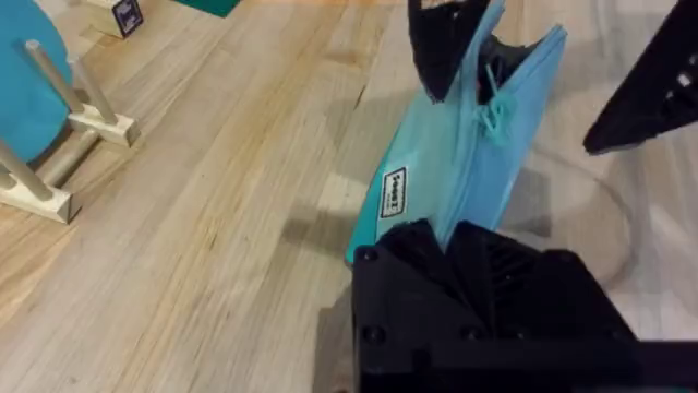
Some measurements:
Operator: The spot at x=606, y=92: more than 0.2 m from the lens or not? Answer yes or no.
Robot: Yes
Operator: the depth at the spot at x=343, y=366? Use meters. Roughly is fine. Reply in plain English.
Robot: The spot at x=343, y=366 is at a depth of 0.23 m.
Operator: Compare the spot at x=40, y=193 with the spot at x=668, y=282: which one is closer to the camera? Reply in plain English.
Robot: The spot at x=40, y=193 and the spot at x=668, y=282 differ in depth, and the closer of them is the spot at x=40, y=193.
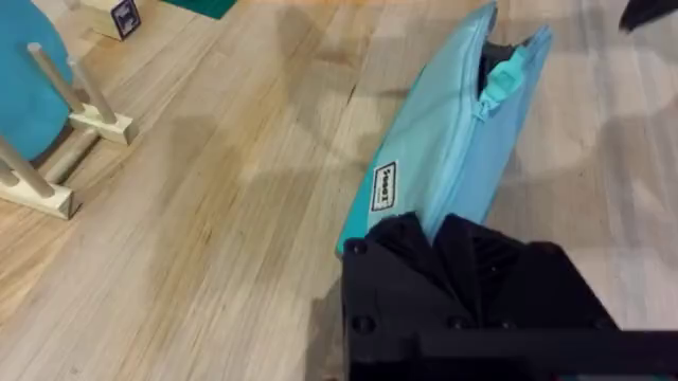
Operator: The spot at x=363, y=135: more than 0.8 m from the lens or not? Answer yes or no.
Robot: No
Operator: the depth at the spot at x=630, y=285? Use meters. Roughly is fine. Reply in plain English.
Robot: The spot at x=630, y=285 is at a depth of 0.28 m.
Operator: Compare the spot at x=504, y=352 with the spot at x=259, y=181: which one is closer to the camera? Reply in plain English.
Robot: The spot at x=504, y=352 and the spot at x=259, y=181 differ in depth, and the closer of them is the spot at x=504, y=352.
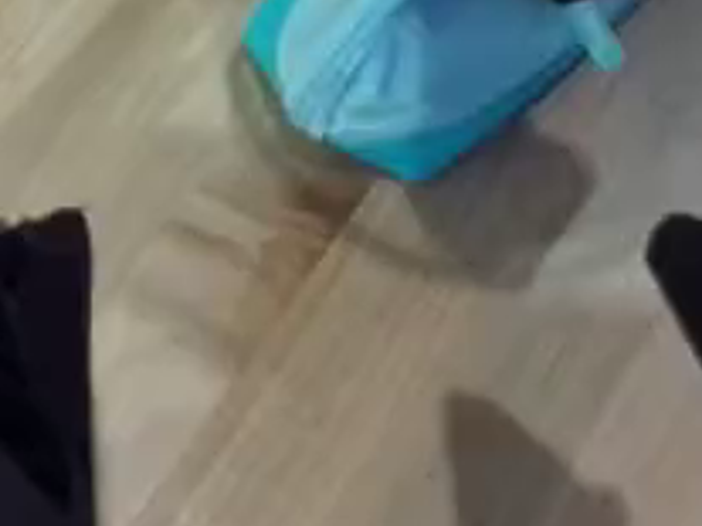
Operator: The spot at x=361, y=412: more than 0.9 m from the lens or not? Answer yes or no.
Robot: No
Operator: the depth at the spot at x=493, y=174? Use meters. Roughly is fine. Reply in plain English.
Robot: The spot at x=493, y=174 is at a depth of 0.40 m.
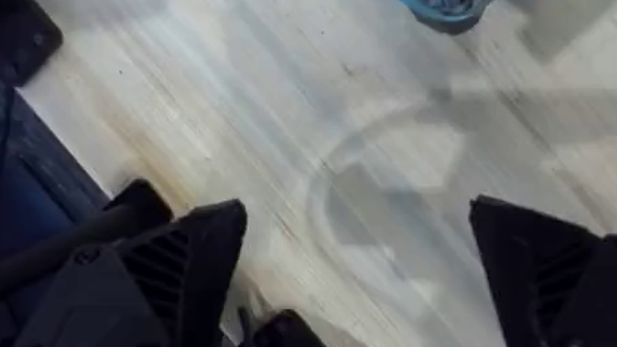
Operator: The spot at x=415, y=71: more than 0.2 m from the lens or not? Answer yes or no.
Robot: Yes
Operator: the depth at the spot at x=430, y=232? Use meters. Roughly is fine. Reply in plain English.
Robot: The spot at x=430, y=232 is at a depth of 0.39 m.
